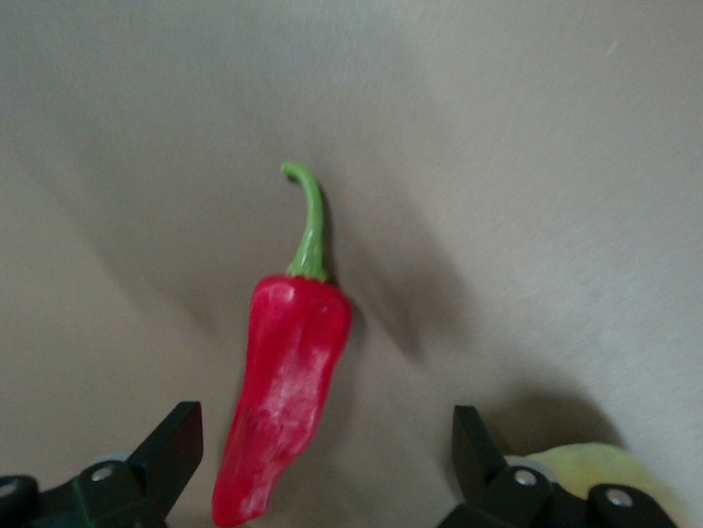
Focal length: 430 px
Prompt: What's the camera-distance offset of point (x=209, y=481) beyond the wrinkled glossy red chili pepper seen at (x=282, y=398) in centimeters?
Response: Around 5.7 centimetres deeper.

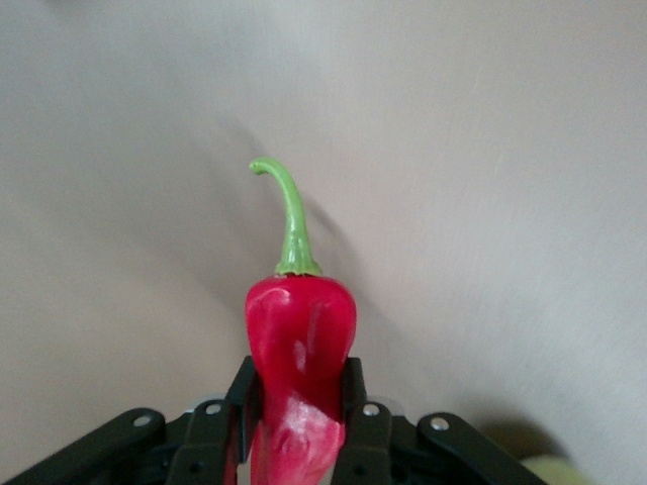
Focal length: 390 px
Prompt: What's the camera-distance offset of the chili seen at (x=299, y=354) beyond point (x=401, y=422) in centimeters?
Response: Around 2.1 centimetres deeper.

